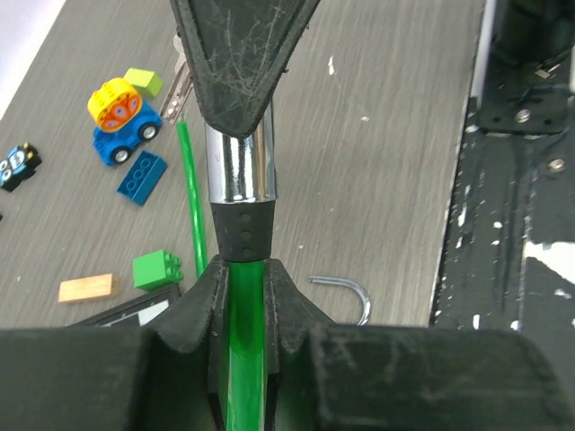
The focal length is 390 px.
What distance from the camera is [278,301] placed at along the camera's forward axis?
0.315 ft

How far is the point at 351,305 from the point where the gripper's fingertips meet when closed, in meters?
0.237

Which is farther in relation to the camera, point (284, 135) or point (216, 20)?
point (284, 135)

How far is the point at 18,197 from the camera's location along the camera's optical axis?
1.755 feet

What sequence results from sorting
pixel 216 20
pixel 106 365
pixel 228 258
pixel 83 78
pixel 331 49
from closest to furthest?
pixel 106 365 → pixel 216 20 → pixel 228 258 → pixel 331 49 → pixel 83 78

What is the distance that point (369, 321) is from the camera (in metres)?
0.355

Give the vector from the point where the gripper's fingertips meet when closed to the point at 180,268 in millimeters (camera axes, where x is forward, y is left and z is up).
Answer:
(275, 103, -40)

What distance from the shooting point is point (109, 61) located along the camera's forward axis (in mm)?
591

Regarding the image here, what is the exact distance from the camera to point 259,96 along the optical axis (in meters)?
0.103

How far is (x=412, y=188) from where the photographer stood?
39.1 centimetres

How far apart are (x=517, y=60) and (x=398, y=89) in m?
0.110

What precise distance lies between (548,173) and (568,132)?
4.5 cm

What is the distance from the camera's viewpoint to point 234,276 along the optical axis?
0.123 m

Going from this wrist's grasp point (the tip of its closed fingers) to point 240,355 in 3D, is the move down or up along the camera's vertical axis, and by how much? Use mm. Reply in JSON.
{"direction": "down", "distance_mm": 25}

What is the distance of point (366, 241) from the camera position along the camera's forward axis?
15.08 inches

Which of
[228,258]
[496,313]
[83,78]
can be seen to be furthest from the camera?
[83,78]

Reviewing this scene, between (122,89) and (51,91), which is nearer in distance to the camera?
(122,89)

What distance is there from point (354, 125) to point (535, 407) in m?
0.420

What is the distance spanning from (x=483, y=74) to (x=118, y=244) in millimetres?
446

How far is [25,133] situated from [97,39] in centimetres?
19.7

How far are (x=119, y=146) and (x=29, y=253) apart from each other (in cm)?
19.2

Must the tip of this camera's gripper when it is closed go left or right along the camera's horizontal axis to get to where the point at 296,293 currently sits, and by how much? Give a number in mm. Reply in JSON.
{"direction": "right", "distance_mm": 19}

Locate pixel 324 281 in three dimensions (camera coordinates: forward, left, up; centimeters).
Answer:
(37.6, -3.5, -6.3)

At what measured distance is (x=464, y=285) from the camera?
0.347m

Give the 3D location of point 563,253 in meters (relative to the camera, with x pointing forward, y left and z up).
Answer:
(0.335, -0.223, -0.031)

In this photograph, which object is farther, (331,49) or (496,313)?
(331,49)

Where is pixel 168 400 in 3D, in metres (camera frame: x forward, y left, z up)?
(0.046, 0.015, -0.023)
